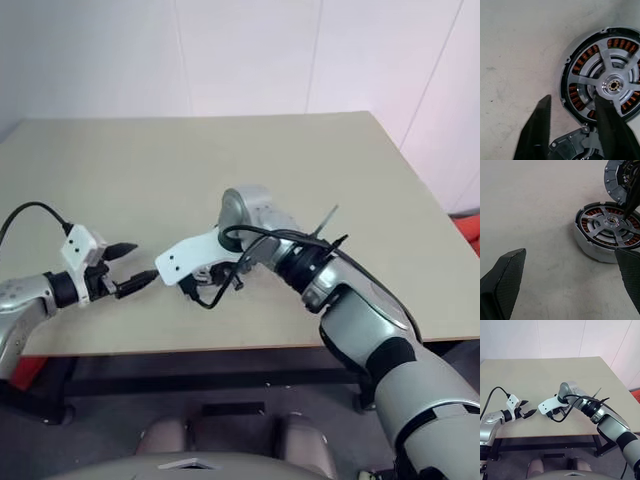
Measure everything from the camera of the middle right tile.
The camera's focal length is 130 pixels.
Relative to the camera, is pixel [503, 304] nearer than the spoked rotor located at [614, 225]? Yep
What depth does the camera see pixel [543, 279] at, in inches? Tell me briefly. The estimated depth of pixel [543, 279] from the camera is 5.0 in.
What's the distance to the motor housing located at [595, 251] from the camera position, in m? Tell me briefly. The camera sees the motor housing located at [595, 251] at a depth of 0.133 m.
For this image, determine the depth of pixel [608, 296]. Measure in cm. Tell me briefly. Looking through the camera, pixel [608, 296] is about 11.6 cm away.
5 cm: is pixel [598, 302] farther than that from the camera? Yep
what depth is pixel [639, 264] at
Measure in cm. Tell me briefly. Measured from the camera, pixel [639, 264] is 7.4 cm away.
